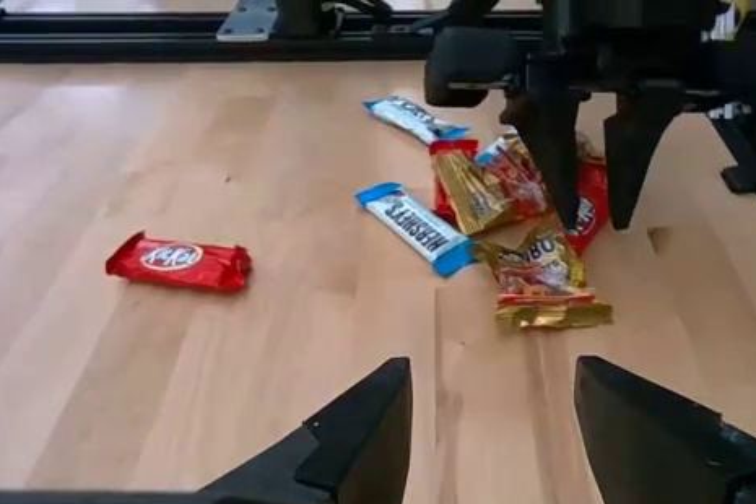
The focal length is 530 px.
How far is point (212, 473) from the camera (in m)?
0.240
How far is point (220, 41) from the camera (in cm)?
50.1
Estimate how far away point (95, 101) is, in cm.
46.4
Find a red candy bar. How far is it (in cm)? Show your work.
Pixel: (169, 262)
Edge pixels: (115, 253), (247, 272)
Size in pixels = sqrt((247 - 115)^2 + (272 - 253)^2) = 133 px
True size: about 8.1 cm
Distance = focal length * true size / size in pixels = 530 * 8.1 / 133 = 32.3 cm
